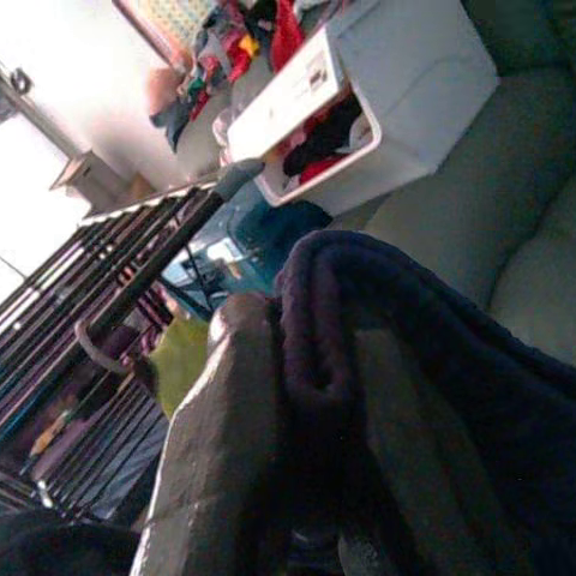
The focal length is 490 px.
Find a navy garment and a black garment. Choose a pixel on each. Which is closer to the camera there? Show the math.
Navy garment: pixel (562, 444), depth ≈ 9.0 cm
Black garment: pixel (328, 137), depth ≈ 88.5 cm
Compare the depths: 9.0 < 88.5
Answer: navy garment
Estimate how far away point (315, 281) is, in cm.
8.2
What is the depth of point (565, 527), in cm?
9.4
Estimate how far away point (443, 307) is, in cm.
9.1
